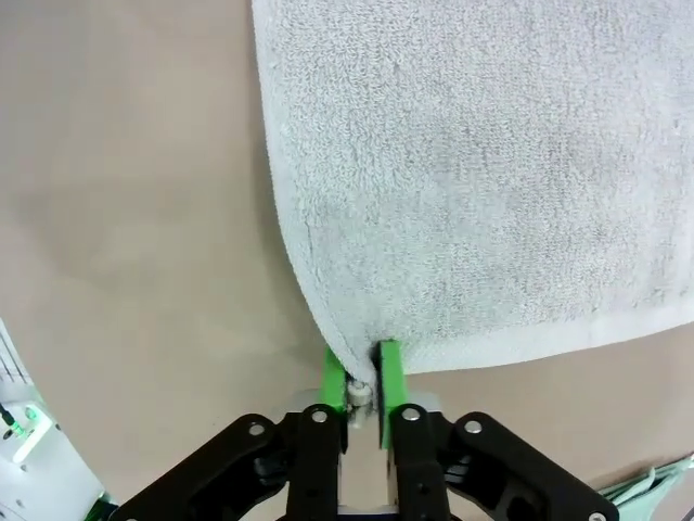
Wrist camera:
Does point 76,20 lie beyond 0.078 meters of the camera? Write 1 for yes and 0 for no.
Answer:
1
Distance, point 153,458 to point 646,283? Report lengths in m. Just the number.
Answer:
0.277
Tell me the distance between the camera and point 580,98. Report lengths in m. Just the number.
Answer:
0.112
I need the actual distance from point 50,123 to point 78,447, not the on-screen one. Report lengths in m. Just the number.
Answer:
0.203
